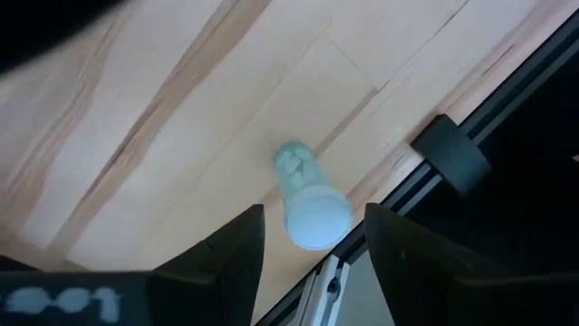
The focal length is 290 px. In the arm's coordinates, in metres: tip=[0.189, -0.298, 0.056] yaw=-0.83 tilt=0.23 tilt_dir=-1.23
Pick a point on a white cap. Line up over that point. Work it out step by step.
White cap: at (318, 211)
Spot straight below the gripper: (307, 194)
Offset right in the picture ≈ 0.004 m
Offset up in the picture ≈ -0.005 m
Picture right, in the arm's axes = (cos(yaw), sin(yaw)) = (cos(-0.83), sin(-0.83)) = (0.675, -0.738)
Picture up, in the arm's axes = (-sin(yaw), cos(yaw)) = (0.738, 0.675)
Move = offset right · picture right + offset up · picture up = 0.004 · (0.675, -0.738) + (-0.005) · (0.738, 0.675) = (-0.001, -0.006) m
Target = tip + move = (0.189, -0.298) + (-0.001, -0.006) = (0.188, -0.304) m
Distance to move = √((-0.001)² + (-0.006)²) = 0.006 m
Already lined up (within 0.02 m)? 0.006 < 0.02, so yes
